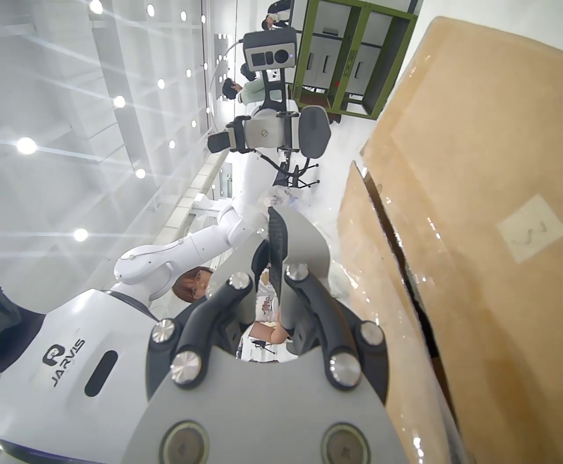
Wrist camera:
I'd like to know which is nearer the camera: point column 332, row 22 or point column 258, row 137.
point column 258, row 137
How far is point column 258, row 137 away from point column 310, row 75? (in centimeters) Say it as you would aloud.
one hundred seventy-six centimetres
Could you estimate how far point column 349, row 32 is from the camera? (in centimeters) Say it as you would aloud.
one hundred twenty-eight centimetres
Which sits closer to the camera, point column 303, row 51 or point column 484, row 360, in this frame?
point column 484, row 360
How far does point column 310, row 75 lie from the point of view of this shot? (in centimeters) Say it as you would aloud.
one hundred sixty-three centimetres
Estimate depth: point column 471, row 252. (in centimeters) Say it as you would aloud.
nine centimetres
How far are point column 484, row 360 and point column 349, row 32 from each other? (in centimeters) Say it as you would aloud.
one hundred eighty-four centimetres
